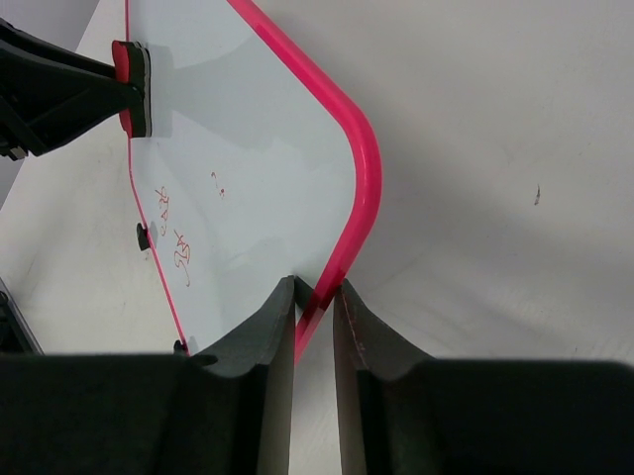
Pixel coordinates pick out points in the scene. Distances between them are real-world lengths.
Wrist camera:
The direct distance between the spot at pixel (319, 443) and the spot at pixel (114, 227) works out to 0.379 m.
The direct distance between the spot at pixel (110, 121) and the spot at pixel (207, 282) works out to 0.448 m.
The direct distance between the spot at pixel (540, 162) and the spot at pixel (499, 330) works out to 0.114 m.
The distance between the lens and the spot at pixel (540, 162) is 0.255 m.
Measured from the camera, the farther of the spot at pixel (207, 282) and the spot at pixel (95, 237) is the spot at pixel (95, 237).
Between the spot at pixel (319, 443) and the spot at pixel (499, 330), the one that comes first in depth is the spot at pixel (499, 330).
The estimated depth of the spot at pixel (110, 121) from the camera is 0.575 m.
The spot at pixel (114, 227) has a depth from the camera of 0.498 m.
